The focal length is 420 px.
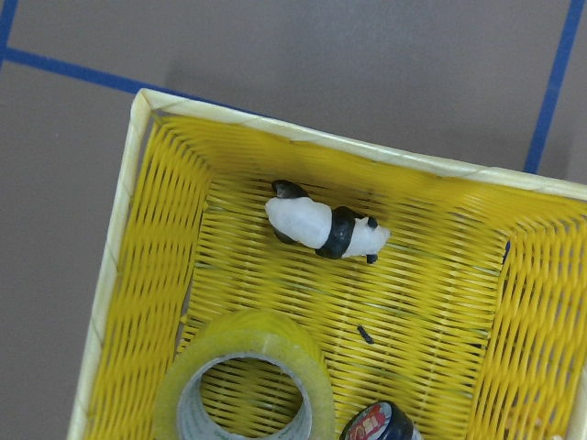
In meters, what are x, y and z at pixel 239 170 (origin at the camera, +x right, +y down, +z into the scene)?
(-0.038, -0.034, 0.297)

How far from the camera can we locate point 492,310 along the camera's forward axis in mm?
297

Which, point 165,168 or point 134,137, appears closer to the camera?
point 134,137

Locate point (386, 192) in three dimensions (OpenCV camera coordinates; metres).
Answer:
(0.063, -0.017, 0.289)

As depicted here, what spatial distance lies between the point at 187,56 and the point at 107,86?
0.062 metres

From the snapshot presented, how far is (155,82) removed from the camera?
307mm

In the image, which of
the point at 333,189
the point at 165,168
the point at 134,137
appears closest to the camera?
the point at 134,137

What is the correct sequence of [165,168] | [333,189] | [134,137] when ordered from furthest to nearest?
[333,189] → [165,168] → [134,137]

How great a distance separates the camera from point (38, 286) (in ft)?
1.026

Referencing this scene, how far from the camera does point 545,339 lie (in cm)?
26.4

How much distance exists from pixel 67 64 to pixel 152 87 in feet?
0.213

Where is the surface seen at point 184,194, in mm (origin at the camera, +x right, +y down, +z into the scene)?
(-73, -16, 282)

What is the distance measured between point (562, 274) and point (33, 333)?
366mm

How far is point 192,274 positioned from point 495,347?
0.220 meters

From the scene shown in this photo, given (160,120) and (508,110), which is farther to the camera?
(508,110)

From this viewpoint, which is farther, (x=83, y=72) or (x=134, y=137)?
(x=83, y=72)

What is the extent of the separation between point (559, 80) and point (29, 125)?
38.6 cm

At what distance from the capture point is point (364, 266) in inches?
11.87

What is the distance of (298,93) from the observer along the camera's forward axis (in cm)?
30.6

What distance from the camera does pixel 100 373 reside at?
0.250 meters

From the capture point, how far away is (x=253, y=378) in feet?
1.009

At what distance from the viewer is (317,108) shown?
0.306 meters

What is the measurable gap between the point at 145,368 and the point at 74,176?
0.148 metres
